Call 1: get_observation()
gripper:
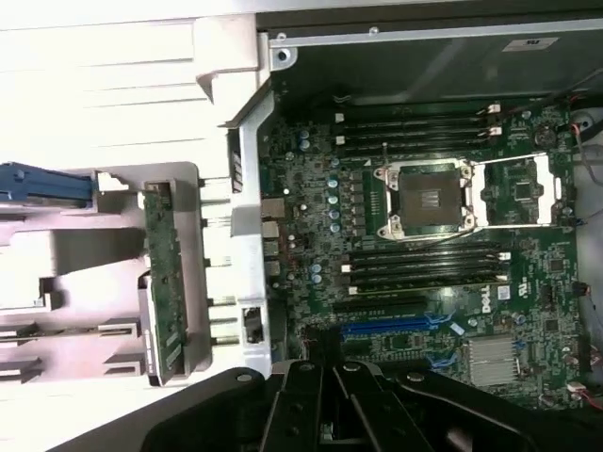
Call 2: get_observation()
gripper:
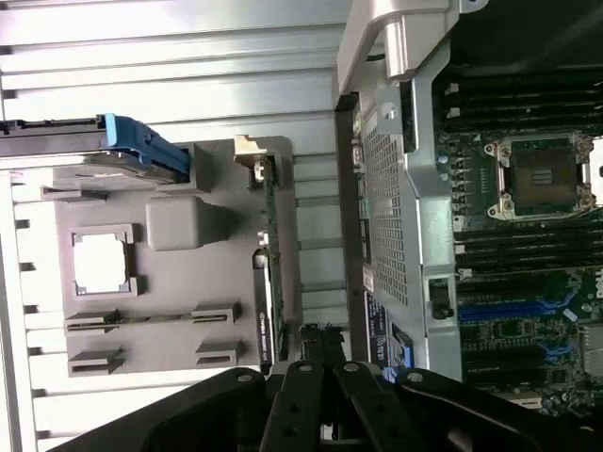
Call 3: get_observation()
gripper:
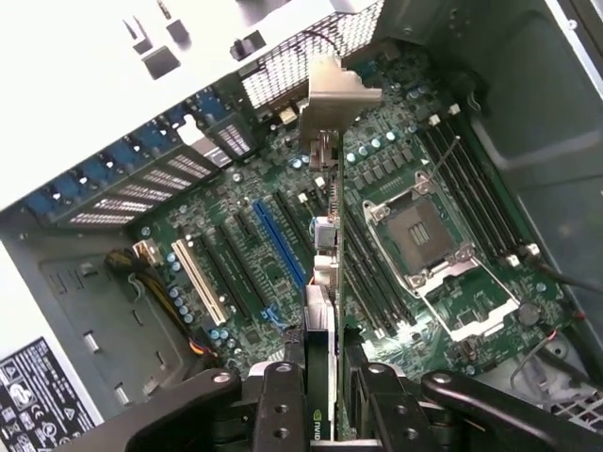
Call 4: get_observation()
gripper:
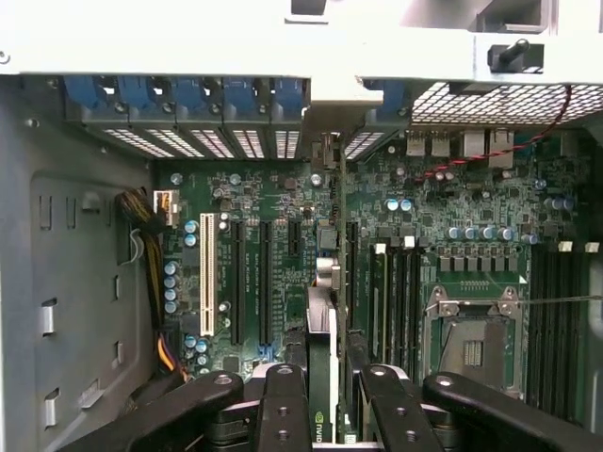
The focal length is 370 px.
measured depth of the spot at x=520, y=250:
27.8 centimetres
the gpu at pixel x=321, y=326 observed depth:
13.8 centimetres
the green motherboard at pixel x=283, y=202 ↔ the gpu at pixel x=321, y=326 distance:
14.4 centimetres
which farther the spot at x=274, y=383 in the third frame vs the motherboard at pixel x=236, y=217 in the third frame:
the motherboard at pixel x=236, y=217 in the third frame
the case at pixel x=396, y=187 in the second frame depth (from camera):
20.8 centimetres
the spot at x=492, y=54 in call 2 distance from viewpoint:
28.8 centimetres
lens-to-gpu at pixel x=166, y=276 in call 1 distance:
30.7 centimetres
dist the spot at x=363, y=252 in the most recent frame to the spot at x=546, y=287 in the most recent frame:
14.2 centimetres
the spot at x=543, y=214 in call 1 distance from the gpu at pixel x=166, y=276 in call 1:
31.8 centimetres
